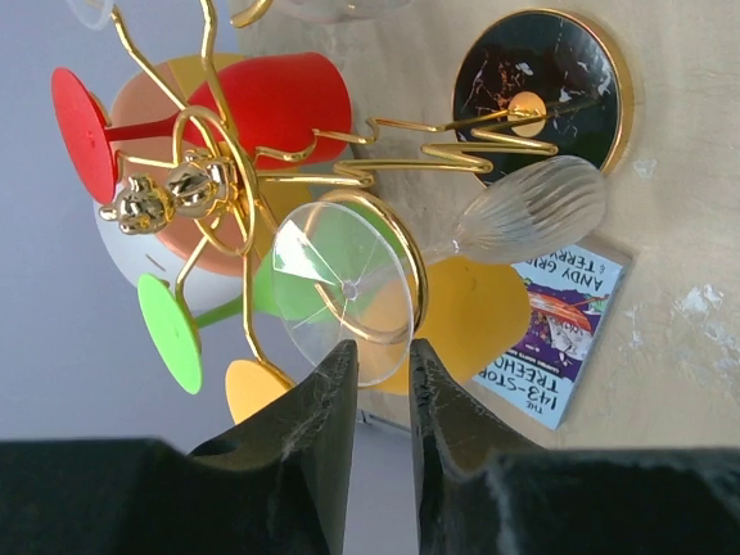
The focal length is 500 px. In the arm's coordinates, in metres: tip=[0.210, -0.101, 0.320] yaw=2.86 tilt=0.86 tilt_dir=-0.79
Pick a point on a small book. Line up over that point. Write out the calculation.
Small book: pixel (559, 323)
Where the gripper would land: (398, 344)
Error right in the picture ≈ -0.084 m, ignoring height (the point only appears right of the landing spot because of the viewpoint)
Error up in the picture ≈ -0.152 m, ignoring height (the point only appears above the landing spot because of the viewpoint)
Picture right, in the arm's axes = (cos(yaw), sin(yaw)) = (cos(2.86), sin(2.86)) = (-0.961, 0.278)
Picture up, in the arm's axes = (-sin(yaw), cos(yaw)) = (-0.278, -0.961)
Move = error right × picture right + error up × picture up = -0.084 × (-0.961, 0.278) + (-0.152) × (-0.278, -0.961) = (0.123, 0.123) m
New position = tip + move = (0.210, -0.101) + (0.123, 0.123) = (0.333, 0.022) m
Distance to move = √(0.123² + 0.123²) = 0.174 m
Lined up before moving (within 0.02 m)? 0.174 ≥ 0.02, so no
